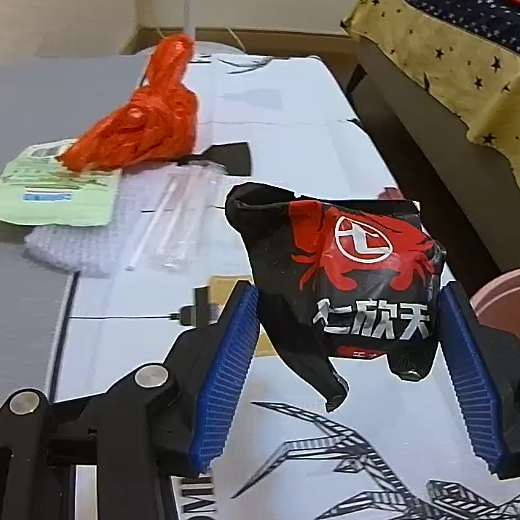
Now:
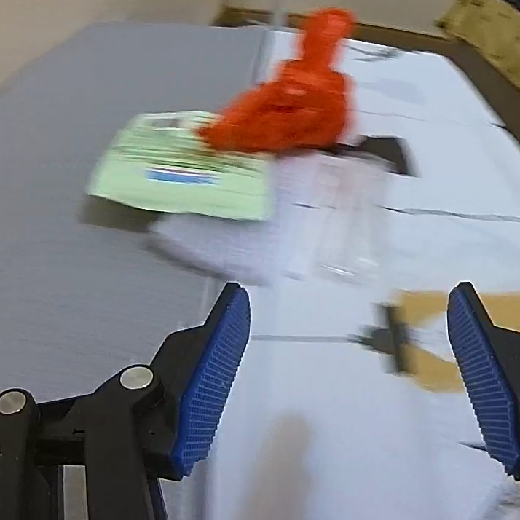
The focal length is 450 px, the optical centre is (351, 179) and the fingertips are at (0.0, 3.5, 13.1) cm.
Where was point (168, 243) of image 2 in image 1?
[37, 250]
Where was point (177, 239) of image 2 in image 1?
[42, 246]
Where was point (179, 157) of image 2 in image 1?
[49, 180]
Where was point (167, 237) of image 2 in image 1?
[36, 246]
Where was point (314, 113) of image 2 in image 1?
[158, 130]
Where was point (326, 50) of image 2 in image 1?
[171, 74]
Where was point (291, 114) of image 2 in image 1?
[140, 134]
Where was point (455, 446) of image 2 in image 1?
[249, 406]
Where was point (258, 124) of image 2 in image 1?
[109, 146]
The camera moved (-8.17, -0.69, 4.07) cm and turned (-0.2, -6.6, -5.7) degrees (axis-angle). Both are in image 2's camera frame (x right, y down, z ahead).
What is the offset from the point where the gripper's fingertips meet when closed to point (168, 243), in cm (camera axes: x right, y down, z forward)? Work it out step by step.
Match in image 1: (37, 250)
Lens distortion: too large to triangulate
Estimated depth ~ 21.1 cm
Right of the camera ~ -9.2 cm
Down from the camera ~ 3.2 cm
Offset = (right, down, depth) - fingertips = (-9.2, 3.2, 21.1) - (0.0, 3.5, 13.1) = (-9.2, -0.3, 8.0) cm
Between the fingers? no
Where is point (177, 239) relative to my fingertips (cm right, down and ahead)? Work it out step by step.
Match in image 1: (42, 246)
Lens distortion: too large to triangulate
Estimated depth ~ 21.0 cm
Right of the camera ~ -8.6 cm
Down from the camera ~ 3.0 cm
Offset = (right, down, depth) - fingertips = (-8.6, 3.0, 21.0) - (0.0, 3.5, 13.1) = (-8.6, -0.5, 7.9) cm
Between the fingers? no
